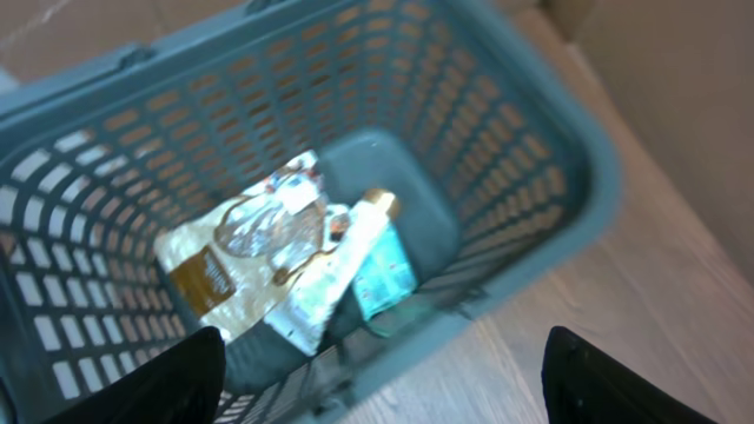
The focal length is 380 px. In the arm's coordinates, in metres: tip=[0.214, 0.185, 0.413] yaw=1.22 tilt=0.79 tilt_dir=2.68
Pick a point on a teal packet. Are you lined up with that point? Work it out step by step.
Teal packet: at (383, 282)
Spot straight below the gripper: (341, 344)
Gap right in the picture ~ 0.048 m
Gap up in the picture ~ 0.072 m
Picture right, in the arm's axes = (cos(yaw), sin(yaw)) = (cos(1.22), sin(1.22)) = (0.344, 0.939)
Picture up, in the arm's axes = (-sin(yaw), cos(yaw)) = (-0.939, 0.344)
Move = gap right * picture right + gap up * picture up = 0.048 * (0.344, 0.939) + 0.072 * (-0.939, 0.344) = (-0.051, 0.070) m
Target = tip + move = (0.214, 0.185) + (-0.051, 0.070) = (0.163, 0.255) m
Length of the move = sqrt((-0.051)**2 + 0.070**2) = 0.087 m
Lined up (within 0.02 m)? 0.087 >= 0.02, so no
